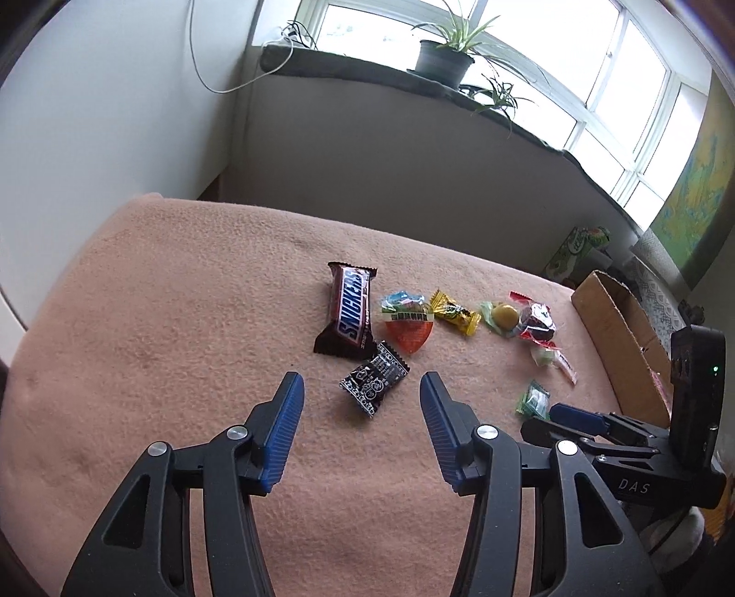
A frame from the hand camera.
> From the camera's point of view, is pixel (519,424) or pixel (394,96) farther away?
pixel (394,96)
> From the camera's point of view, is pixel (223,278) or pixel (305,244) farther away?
pixel (305,244)
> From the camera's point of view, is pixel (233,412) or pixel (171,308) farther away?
pixel (171,308)
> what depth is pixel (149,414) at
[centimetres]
11.7
